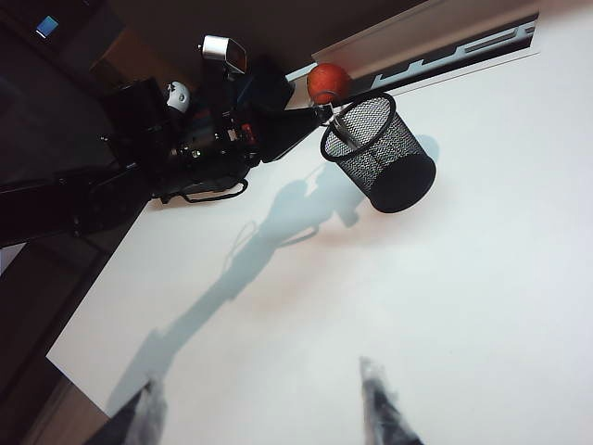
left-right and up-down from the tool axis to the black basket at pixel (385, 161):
right by 0.09 metres, down by 0.09 metres
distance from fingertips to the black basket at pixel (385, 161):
0.36 metres
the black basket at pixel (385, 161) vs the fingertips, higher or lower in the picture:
higher
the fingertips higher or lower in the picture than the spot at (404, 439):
higher
